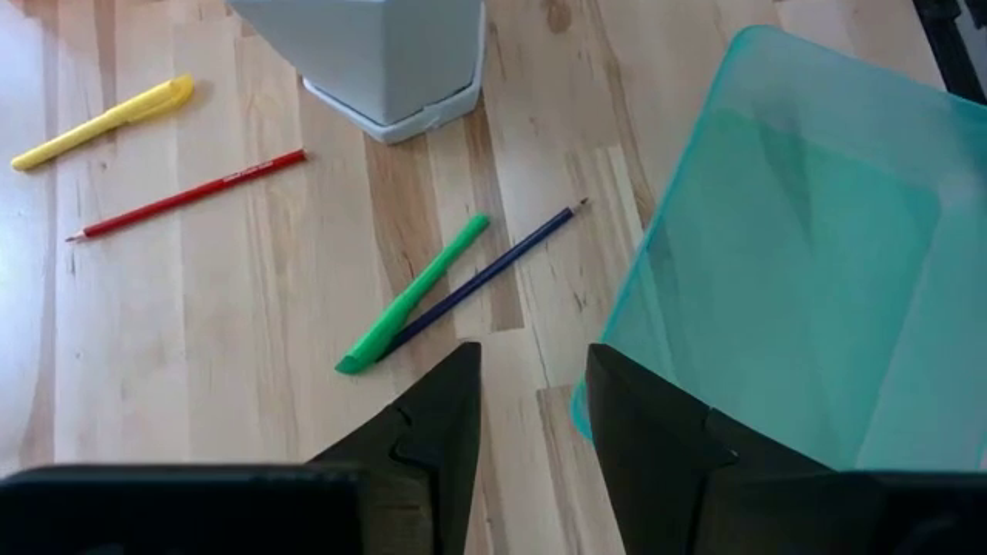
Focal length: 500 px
Query: What lateral correction lines the TCP up with the dark pencil at <563, 216> in millimeters?
Result: right 33
Query: Sideways distance, fingertips to the red pencil at <289, 159> in millimeters?
Result: left 156
Query: How should I move — left/right, up/down — so the gripper aims at the yellow pen at <165, 97> in millimeters?
Result: left 251, up 58
Query: Measured only along the gripper's pointing direction, how far away from the fingertips is the green pen at <367, 349> in millimeters?
Result: 184
Query: Along the tool's pointing axis, how far past the tip is the teal bin at <799, 309> in millimeters?
Result: 196
Query: Let me know the depth of the dark pencil at <563, 216>. [millimeters]
Result: 331
